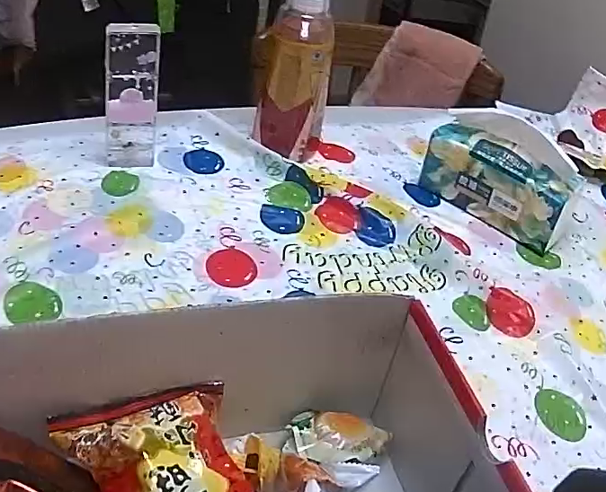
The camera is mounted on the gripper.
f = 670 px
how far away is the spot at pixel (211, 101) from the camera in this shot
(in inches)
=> 85.5 in
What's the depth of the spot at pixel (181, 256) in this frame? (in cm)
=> 56.1 cm
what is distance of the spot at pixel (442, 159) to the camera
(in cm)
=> 69.9 cm
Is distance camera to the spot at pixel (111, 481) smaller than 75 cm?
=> yes
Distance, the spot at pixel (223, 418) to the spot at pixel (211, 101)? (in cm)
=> 187.9 cm
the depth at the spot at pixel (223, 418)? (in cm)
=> 40.4 cm
